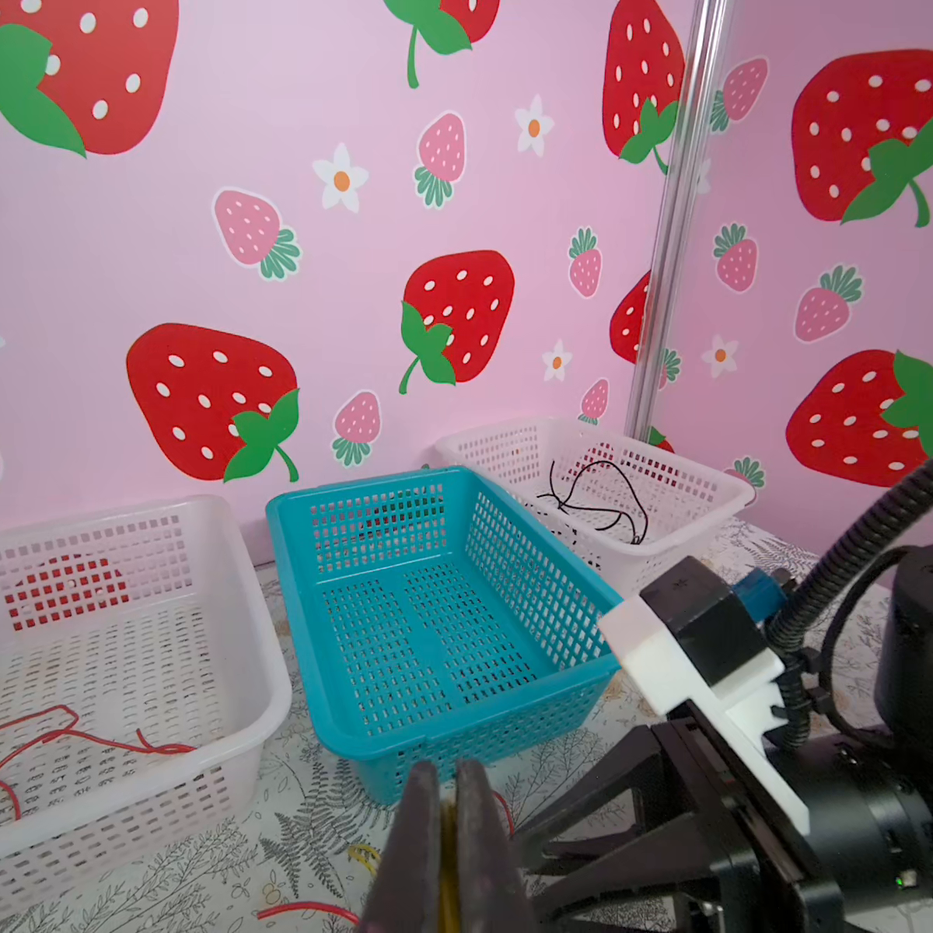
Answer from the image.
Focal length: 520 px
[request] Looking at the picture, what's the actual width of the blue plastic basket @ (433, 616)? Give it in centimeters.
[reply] roughly 26.2 centimeters
